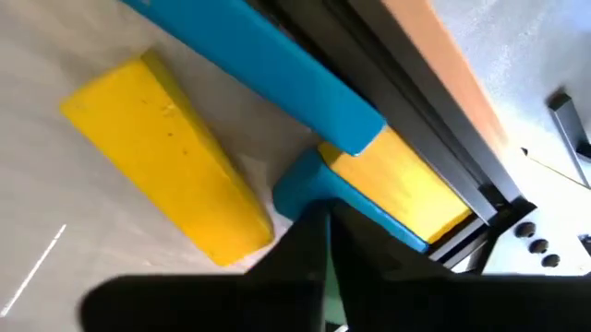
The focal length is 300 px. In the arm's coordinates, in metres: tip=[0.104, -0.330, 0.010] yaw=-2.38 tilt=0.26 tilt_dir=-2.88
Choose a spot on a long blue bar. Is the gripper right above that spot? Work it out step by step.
Long blue bar: pixel (269, 68)
Going straight down, the gripper lands at: (311, 192)
Gap right in the image ≈ -0.020 m
Gap up in the image ≈ 0.055 m
Image right, in the arm's axes = (cos(yaw), sin(yaw)) = (cos(-2.38), sin(-2.38)) = (-0.724, -0.690)
Image up, in the arm's axes = (-sin(yaw), cos(yaw)) = (0.690, -0.724)
Move = gap right × image right + gap up × image up = -0.020 × (-0.724, -0.690) + 0.055 × (0.690, -0.724) = (0.052, -0.026) m
New position = tip + move = (0.104, -0.330) + (0.052, -0.026) = (0.156, -0.356) m
Distance to move = √(0.052² + (-0.026)²) = 0.058 m
Lined up (within 0.02 m)? 0.058 ≥ 0.02, so no
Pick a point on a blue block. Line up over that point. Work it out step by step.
Blue block: pixel (309, 188)
Going straight down, the gripper lands at: (311, 192)
Gap right in the image ≈ -0.007 m
Gap up in the image ≈ 0.015 m
Image right, in the arm's axes = (cos(yaw), sin(yaw)) = (cos(-2.38), sin(-2.38)) = (-0.724, -0.690)
Image up, in the arm's axes = (-sin(yaw), cos(yaw)) = (0.690, -0.724)
Move = gap right × image right + gap up × image up = -0.007 × (-0.724, -0.690) + 0.015 × (0.690, -0.724) = (0.015, -0.006) m
New position = tip + move = (0.104, -0.330) + (0.015, -0.006) = (0.119, -0.336) m
Distance to move = √(0.015² + (-0.006)²) = 0.016 m
Lined up to begin with (within 0.02 m)? 0.016 < 0.02, so yes
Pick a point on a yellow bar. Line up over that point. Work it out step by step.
Yellow bar: pixel (171, 160)
Going straight down, the gripper lands at: (311, 192)
Gap right in the image ≈ -0.048 m
Gap up in the image ≈ 0.028 m
Image right, in the arm's axes = (cos(yaw), sin(yaw)) = (cos(-2.38), sin(-2.38)) = (-0.724, -0.690)
Image up, in the arm's axes = (-sin(yaw), cos(yaw)) = (0.690, -0.724)
Move = gap right × image right + gap up × image up = -0.048 × (-0.724, -0.690) + 0.028 × (0.690, -0.724) = (0.054, 0.013) m
New position = tip + move = (0.104, -0.330) + (0.054, 0.013) = (0.158, -0.317) m
Distance to move = √(0.054² + 0.013²) = 0.056 m
Lined up to begin with (within 0.02 m)? 0.056 ≥ 0.02, so no
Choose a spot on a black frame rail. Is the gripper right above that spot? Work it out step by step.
Black frame rail: pixel (434, 121)
Going straight down, the gripper lands at: (311, 192)
Gap right in the image ≈ 0.034 m
Gap up in the image ≈ 0.035 m
Image right, in the arm's axes = (cos(yaw), sin(yaw)) = (cos(-2.38), sin(-2.38)) = (-0.724, -0.690)
Image up, in the arm's axes = (-sin(yaw), cos(yaw)) = (0.690, -0.724)
Move = gap right × image right + gap up × image up = 0.034 × (-0.724, -0.690) + 0.035 × (0.690, -0.724) = (0.000, -0.049) m
New position = tip + move = (0.104, -0.330) + (0.000, -0.049) = (0.104, -0.379) m
Distance to move = √(0.000² + (-0.049)²) = 0.049 m
Lined up (within 0.02 m)? 0.049 ≥ 0.02, so no
